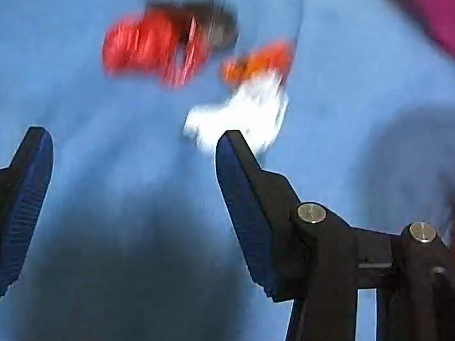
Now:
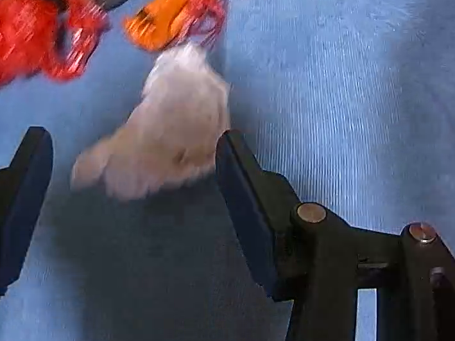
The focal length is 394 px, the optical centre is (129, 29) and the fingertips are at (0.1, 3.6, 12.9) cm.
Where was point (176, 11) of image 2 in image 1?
[257, 66]
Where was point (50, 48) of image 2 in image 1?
[168, 62]
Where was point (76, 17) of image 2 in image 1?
[194, 47]
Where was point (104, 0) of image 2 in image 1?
[212, 44]
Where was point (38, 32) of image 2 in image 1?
[167, 48]
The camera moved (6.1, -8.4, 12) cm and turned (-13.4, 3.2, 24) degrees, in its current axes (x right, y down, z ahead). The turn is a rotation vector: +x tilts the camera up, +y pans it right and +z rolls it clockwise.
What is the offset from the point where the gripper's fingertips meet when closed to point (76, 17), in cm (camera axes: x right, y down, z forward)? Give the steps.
Match in image 1: (194, 47)
Lens distortion: small
Corrected for the turn = (194, 47) rotated by (13.4, -3.2, -24) degrees = (156, -67)
Parallax in y = -67 - 17 = -84 px
Pixels from centre = -67 - 29 = -96 px
Depth = (focal length * move down - pixels from centre * move ahead) / parallax = (394 * (-8.4) - (-96) * 12) / (-84) = (-3309.6 - (-1152)) / (-84) = -2157.6 / (-84) = 25.7 cm
Right of the camera = (x - centre x) * depth / focal length = (76 - 129) * 25.7 / 394 = -3.5 cm
Down from the camera = (y - centre y) * depth / focal length = (17 - 29) * 25.7 / 394 = -0.8 cm
From the fingertips = (right, down, depth) - fingertips = (-3.5, -0.8, 25.7) - (0.1, 3.6, 12.9) = (-3.6, -4.4, 12.8) cm
Between the fingers? no
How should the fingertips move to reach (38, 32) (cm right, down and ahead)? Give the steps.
Match in image 1: (167, 48)
Lens distortion: small
Corrected for the turn = (167, 48) rotated by (13.4, -3.2, -24) degrees = (131, -55)
Parallax in x = 131 - 38 = 93 px
Pixels from centre = 131 - 129 = 2 px
Depth = (focal length * move right - pixels from centre * move ahead) / parallax = (394 * 6.1 - 2 * 12) / 93 = (2403.4 - 24) / 93 = 2379.4 / 93 = 25.6 cm
Right of the camera = (x - centre x) * depth / focal length = (38 - 129) * 25.6 / 394 = -5.9 cm
Down from the camera = (y - centre y) * depth / focal length = (32 - 29) * 25.6 / 394 = 0.2 cm
From the fingertips = (right, down, depth) - fingertips = (-5.9, 0.2, 25.6) - (0.1, 3.6, 12.9) = (-6.0, -3.4, 12.7) cm
Between the fingers? no
